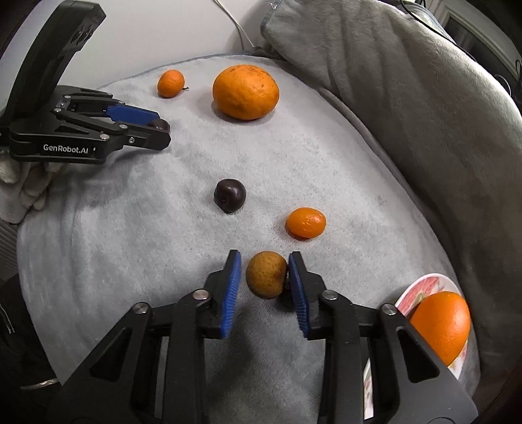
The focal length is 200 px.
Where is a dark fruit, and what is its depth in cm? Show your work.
Location: (229, 193)
Edges: (222, 210), (237, 180)
Span in the image = sqrt((237 - 222)^2 + (210 - 180)^2) = 34 px
True span ≈ 2.5 cm
Distance from the camera = focal length * true span / span in the image = 200 * 2.5 / 34 = 14.7 cm
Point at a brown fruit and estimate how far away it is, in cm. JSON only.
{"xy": [267, 267], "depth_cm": 11.7}
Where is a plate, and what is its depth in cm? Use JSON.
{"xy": [417, 295], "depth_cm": 12.0}
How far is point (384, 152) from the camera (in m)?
0.23
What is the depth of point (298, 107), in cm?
23.9
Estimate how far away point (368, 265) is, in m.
0.15
